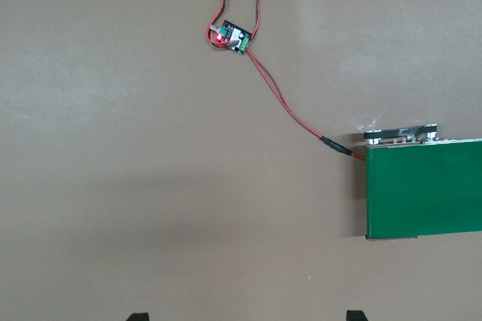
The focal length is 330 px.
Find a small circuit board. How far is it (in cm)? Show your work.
Location: (237, 38)
Opposite edges: (218, 29), (247, 44)
Size in the image = √((247 − 218)² + (44 − 29)²) = 33 px
Physical size ≈ 5.2 cm
Depth = focal length × physical size ÷ size in the image = 330 × 5.2 ÷ 33 = 52.0 cm
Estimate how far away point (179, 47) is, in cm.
54.0
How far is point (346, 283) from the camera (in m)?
0.64
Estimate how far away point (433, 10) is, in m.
0.52
